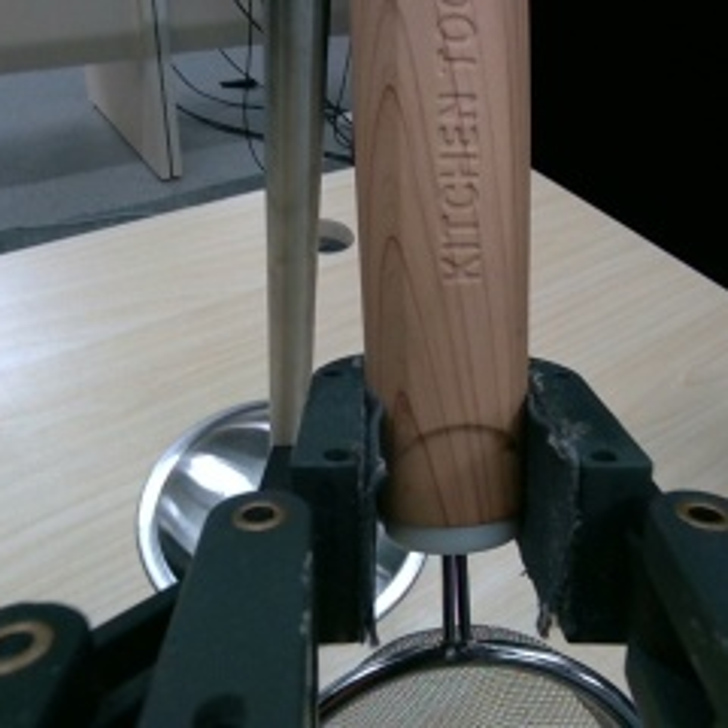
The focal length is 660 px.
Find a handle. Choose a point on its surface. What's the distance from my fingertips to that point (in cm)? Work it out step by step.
Where the fingertips would meet: pixel (444, 408), depth ≈ 11.4 cm
Handle: pixel (444, 50), depth ≈ 8.5 cm
Forward = object depth − fingertip depth = 8.5 − 11.4 = -2.9 cm
Right of the fingertips ≈ -0.2 cm
Down from the fingertips ≈ -4.8 cm
Total distance = √(forward² + right² + down²) = √((-2.9)² + (-0.2)² + (-4.8)²) = 5.6 cm
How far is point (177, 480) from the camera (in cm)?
33.3
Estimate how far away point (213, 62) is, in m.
2.473
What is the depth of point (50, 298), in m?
0.431
